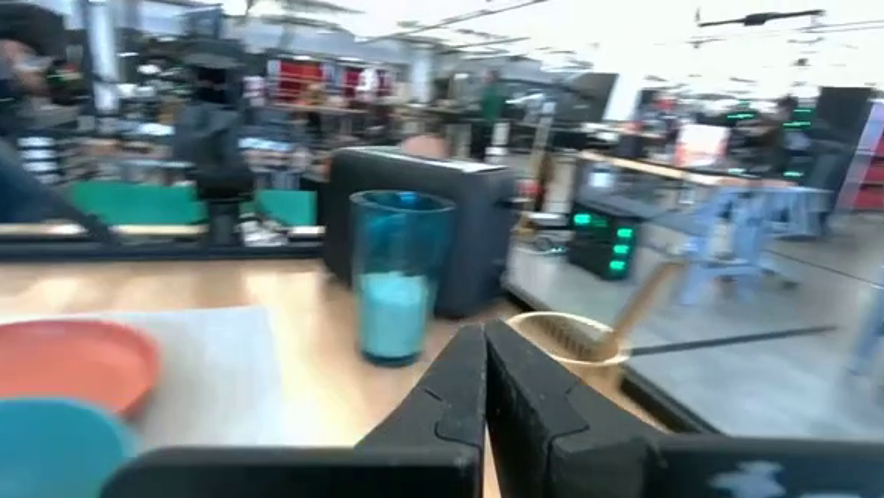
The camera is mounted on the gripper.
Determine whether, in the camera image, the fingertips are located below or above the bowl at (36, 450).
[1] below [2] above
2
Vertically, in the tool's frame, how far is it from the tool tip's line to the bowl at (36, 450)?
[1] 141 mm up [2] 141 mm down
2
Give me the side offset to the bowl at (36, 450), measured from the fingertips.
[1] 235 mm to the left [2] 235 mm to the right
1
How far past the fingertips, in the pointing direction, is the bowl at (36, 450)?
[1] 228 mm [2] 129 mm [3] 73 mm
2
